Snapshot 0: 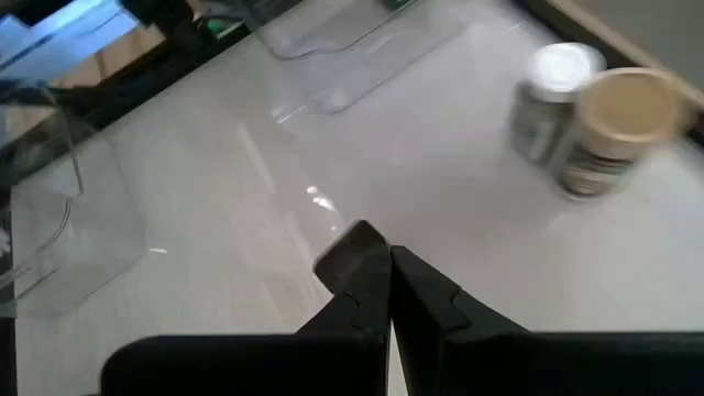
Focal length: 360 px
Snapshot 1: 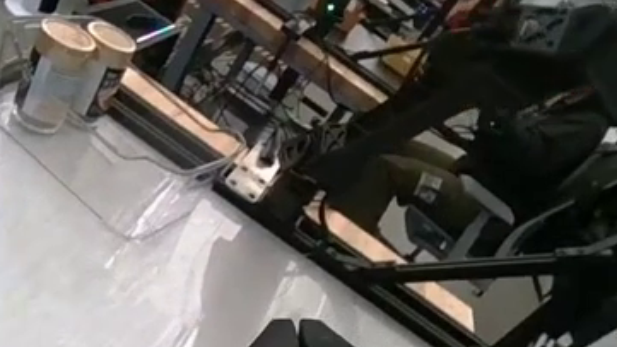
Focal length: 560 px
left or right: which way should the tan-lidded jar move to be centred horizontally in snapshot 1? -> Right
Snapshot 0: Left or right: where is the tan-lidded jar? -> Right
